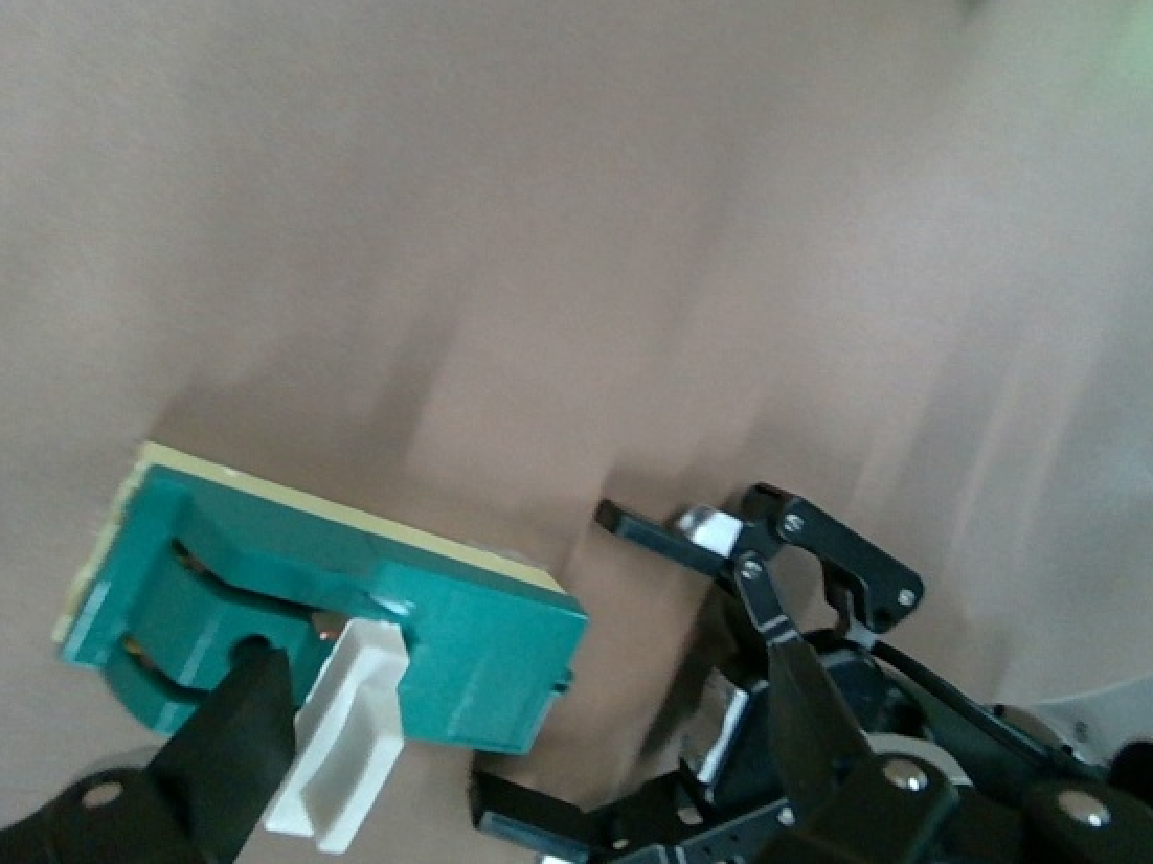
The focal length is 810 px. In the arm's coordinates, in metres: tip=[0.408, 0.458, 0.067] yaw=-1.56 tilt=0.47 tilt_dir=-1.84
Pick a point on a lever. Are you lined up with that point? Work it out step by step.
Lever: pixel (342, 739)
Where the gripper would land: (460, 563)
Gap right in the picture ~ -0.037 m
Gap up in the picture ~ -0.009 m
Picture right, in the arm's axes = (cos(yaw), sin(yaw)) = (cos(-1.56), sin(-1.56)) = (0.011, -1.000)
Picture up, in the arm's axes = (-sin(yaw), cos(yaw)) = (1.000, 0.011)
Move = gap right * picture right + gap up * picture up = -0.037 * (0.011, -1.000) + (-0.009) * (1.000, 0.011) = (-0.009, 0.037) m
New position = tip + move = (0.408, 0.458) + (-0.009, 0.037) = (0.399, 0.495) m
Length of the move = sqrt((-0.009)**2 + 0.037**2) = 0.038 m
Lined up (within 0.02 m)? 0.038 >= 0.02, so no
